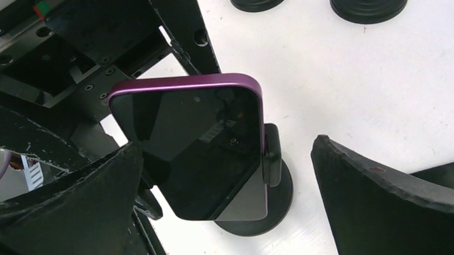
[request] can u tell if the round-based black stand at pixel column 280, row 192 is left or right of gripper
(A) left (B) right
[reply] (B)
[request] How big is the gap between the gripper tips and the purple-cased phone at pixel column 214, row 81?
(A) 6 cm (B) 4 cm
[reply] (B)
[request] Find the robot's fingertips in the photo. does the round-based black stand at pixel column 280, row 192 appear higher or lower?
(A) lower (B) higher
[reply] (A)
